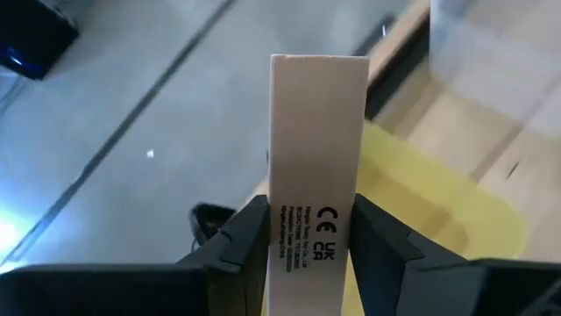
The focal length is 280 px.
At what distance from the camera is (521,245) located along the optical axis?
7.68 inches

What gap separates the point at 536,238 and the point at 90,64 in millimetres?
2367

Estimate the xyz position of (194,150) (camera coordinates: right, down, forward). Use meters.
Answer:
(-0.438, -0.050, 1.407)

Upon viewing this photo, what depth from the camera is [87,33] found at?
201.8 cm

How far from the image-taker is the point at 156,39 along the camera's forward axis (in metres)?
1.749

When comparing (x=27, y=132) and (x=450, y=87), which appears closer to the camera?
(x=450, y=87)

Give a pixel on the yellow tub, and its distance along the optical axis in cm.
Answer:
[455, 202], 21.1 cm

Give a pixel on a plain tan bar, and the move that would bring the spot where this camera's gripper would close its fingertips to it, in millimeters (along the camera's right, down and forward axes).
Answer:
[317,132], offset (0, -28, -24)

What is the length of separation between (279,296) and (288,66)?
77mm

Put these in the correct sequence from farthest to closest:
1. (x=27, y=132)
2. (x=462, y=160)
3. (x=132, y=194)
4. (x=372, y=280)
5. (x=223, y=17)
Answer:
(x=27, y=132) → (x=223, y=17) → (x=132, y=194) → (x=462, y=160) → (x=372, y=280)

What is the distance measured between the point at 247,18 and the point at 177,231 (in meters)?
1.158

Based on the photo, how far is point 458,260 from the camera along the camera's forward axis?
6.1 cm

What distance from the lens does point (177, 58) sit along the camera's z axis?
163.5 cm

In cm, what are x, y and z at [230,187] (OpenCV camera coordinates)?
(-23.6, 12.0, 128.4)

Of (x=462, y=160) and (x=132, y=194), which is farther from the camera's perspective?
(x=132, y=194)

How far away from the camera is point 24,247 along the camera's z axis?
1636 millimetres

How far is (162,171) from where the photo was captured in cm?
143.8

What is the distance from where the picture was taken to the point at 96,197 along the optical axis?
5.075 feet

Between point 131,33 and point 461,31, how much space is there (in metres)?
2.100
